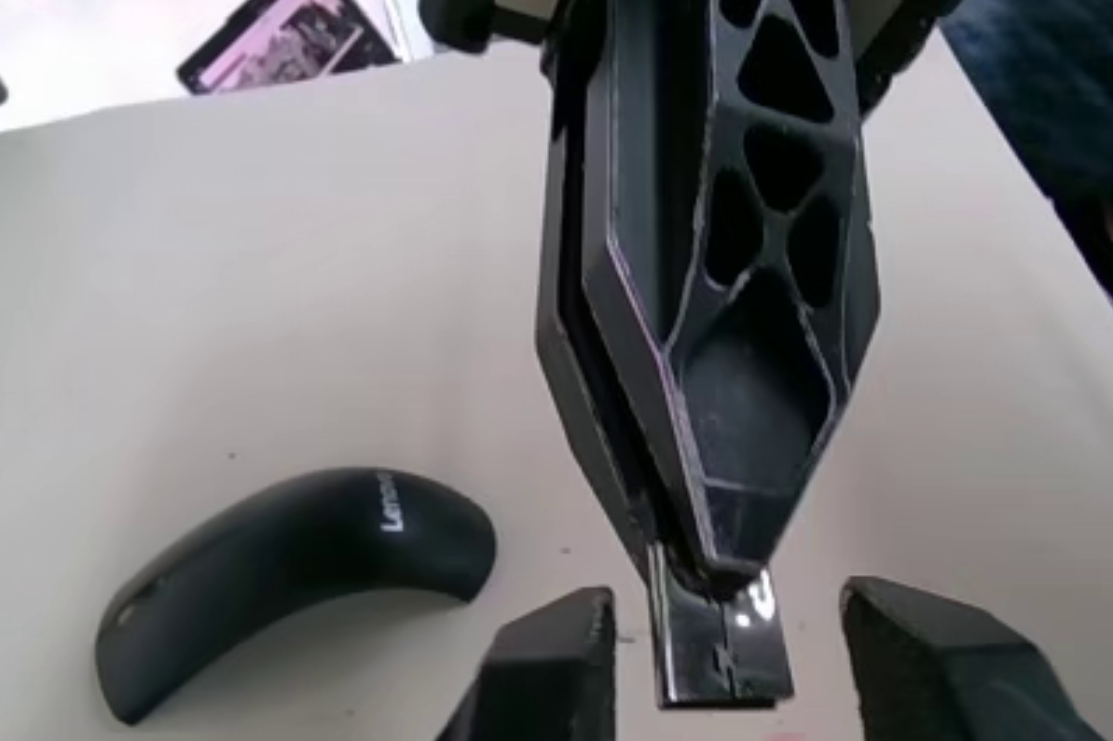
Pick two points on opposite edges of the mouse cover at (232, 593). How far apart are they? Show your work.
Real span ≈ 11.0 cm
Edges: (96, 643), (477, 504)
Span in the image = √((477 - 96)² + (643 - 504)²) = 406 px
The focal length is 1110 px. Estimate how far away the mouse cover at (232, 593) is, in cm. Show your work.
Depth = focal length × real span / span in the image = 1110 × 11.0 / 406 = 30.1 cm
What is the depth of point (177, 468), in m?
0.367
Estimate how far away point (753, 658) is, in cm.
9.7
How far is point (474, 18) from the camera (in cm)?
13.7
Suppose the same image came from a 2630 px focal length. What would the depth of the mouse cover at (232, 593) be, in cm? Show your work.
Depth = focal length × real span / span in the image = 2630 × 11.0 / 406 = 71.3 cm
